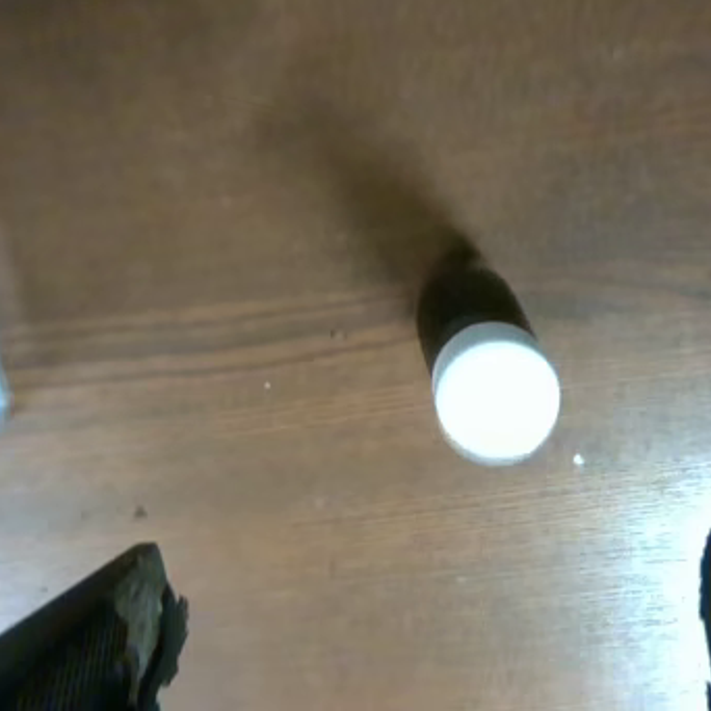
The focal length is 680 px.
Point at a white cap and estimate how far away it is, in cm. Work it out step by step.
Position in the image: (493, 377)
Endpoints: (495, 323), (495, 464)
Apparent size = 464 - 323 = 141 px
True size ≈ 3.5 cm
Distance from the camera = focal length · true size / apparent size = 680 · 3.5 / 141 = 16.9 cm
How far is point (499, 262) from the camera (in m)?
0.266
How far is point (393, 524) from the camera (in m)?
0.290
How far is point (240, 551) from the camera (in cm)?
29.4
